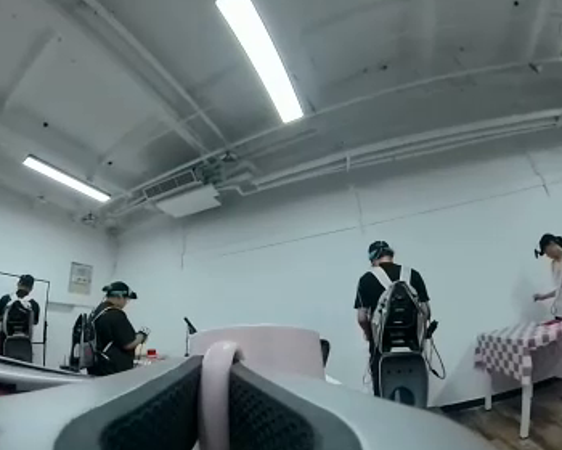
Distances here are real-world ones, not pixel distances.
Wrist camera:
Distance from point (338, 90) to point (336, 285)? Tell me briefly.
Answer: The distance is about 2.27 meters.
Which is farther out, point (113, 89) or point (338, 90)? Tell me briefly.
Answer: It would be point (338, 90).
If you stretched a string from point (228, 110) straight to point (113, 89), how long would it be? Tell me briefly.
Answer: The distance is about 1.30 meters.
what depth is point (2, 159) at
Tell me briefly.
Answer: Depth: 1.87 meters.
Where along the depth axis is point (228, 110), counting from the camera? Tell me briefly.
Answer: It's about 2.71 meters away.
Are the camera and point (241, 166) more than 5 meters apart?
Answer: No.
please estimate depth for point (336, 285)
Tell me briefly.
Answer: Close to 2.69 meters.
what is distance between point (31, 301) and point (2, 159)
Tell me briefly.
Answer: I get 2.03 meters.
